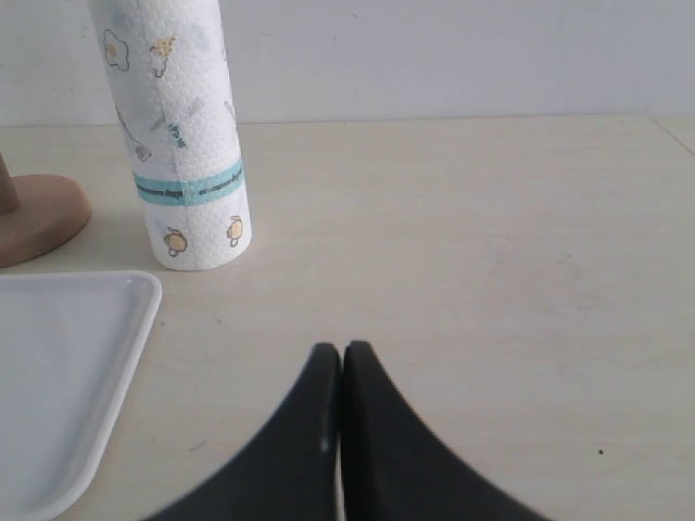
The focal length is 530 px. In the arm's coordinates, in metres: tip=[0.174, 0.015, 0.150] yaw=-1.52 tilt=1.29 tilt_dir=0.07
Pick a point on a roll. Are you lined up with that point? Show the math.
Roll: pixel (174, 130)
Spot straight below the gripper: below the picture
Gap right in the picture ≈ -0.116 m
Gap up in the picture ≈ 0.257 m
Picture right, in the arm's axes = (cos(yaw), sin(yaw)) = (cos(-1.52), sin(-1.52)) = (0.051, -0.999)
Picture up, in the arm's axes = (-sin(yaw), cos(yaw)) = (0.999, 0.051)
Move = gap right × picture right + gap up × picture up = -0.116 × (0.051, -0.999) + 0.257 × (0.999, 0.051) = (0.251, 0.129) m
Goal = tip + move = (0.174, 0.015) + (0.251, 0.129) = (0.425, 0.144) m
Length of the move = √(0.251² + 0.129²) = 0.282 m
Lined up (within 0.02 m)? 0.282 ≥ 0.02, so no
